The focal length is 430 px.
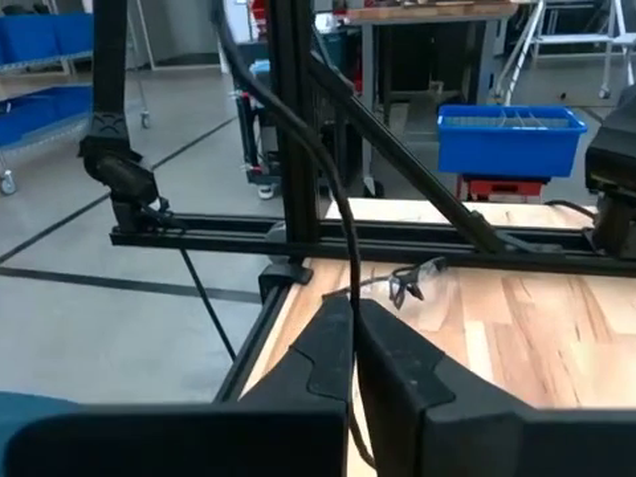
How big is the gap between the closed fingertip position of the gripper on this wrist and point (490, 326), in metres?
0.340

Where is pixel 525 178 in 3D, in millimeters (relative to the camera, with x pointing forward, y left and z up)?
(1840, -888, 258)

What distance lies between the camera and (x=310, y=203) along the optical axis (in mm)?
503

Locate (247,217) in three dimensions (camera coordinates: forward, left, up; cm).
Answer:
(60.9, 10.1, 2.9)

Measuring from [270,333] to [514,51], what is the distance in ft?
13.711

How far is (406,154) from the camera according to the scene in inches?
17.78

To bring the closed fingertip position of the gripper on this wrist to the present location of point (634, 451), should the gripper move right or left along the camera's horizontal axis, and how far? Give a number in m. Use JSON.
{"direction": "right", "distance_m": 0.018}

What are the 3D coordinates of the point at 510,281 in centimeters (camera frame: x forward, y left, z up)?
(46.7, -20.9, -4.7)

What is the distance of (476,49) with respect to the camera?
2663 mm

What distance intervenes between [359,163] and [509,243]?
7.235 feet

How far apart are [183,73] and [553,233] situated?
6.240 meters

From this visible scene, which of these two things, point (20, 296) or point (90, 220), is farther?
point (90, 220)

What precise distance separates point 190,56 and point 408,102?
152.06 inches

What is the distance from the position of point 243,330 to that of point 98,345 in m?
0.523

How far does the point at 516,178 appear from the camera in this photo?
1.853 metres

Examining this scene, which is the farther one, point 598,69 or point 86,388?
point 598,69

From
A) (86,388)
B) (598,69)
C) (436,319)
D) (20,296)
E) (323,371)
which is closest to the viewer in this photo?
(323,371)

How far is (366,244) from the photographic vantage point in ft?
1.706

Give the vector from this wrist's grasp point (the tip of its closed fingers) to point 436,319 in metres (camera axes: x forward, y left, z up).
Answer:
(0.310, -0.106, -0.060)

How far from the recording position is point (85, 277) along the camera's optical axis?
6.322ft

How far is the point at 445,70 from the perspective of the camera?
299.9 centimetres

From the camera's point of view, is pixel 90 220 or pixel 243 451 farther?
pixel 90 220

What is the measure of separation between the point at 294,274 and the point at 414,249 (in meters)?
0.142

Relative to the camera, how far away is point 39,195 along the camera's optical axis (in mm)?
2893

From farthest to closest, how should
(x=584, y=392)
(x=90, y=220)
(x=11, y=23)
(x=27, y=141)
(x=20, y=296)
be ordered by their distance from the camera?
(x=27, y=141) > (x=11, y=23) > (x=90, y=220) > (x=20, y=296) > (x=584, y=392)

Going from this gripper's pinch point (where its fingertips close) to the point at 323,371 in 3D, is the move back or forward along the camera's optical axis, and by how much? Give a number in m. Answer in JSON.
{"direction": "back", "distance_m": 0.042}

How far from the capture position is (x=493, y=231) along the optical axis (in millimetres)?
478
